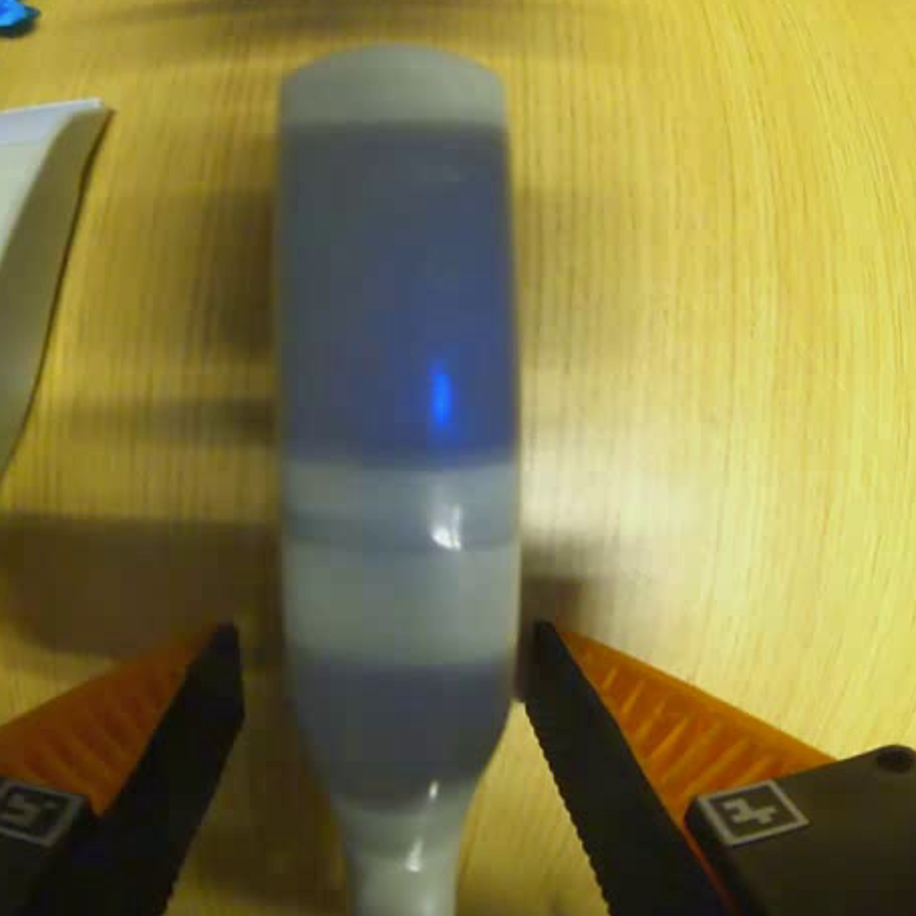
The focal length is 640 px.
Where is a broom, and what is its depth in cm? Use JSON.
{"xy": [397, 429], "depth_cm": 10.1}
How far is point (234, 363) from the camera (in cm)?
13.6
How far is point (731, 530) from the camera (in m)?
0.131
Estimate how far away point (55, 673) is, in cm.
13.7
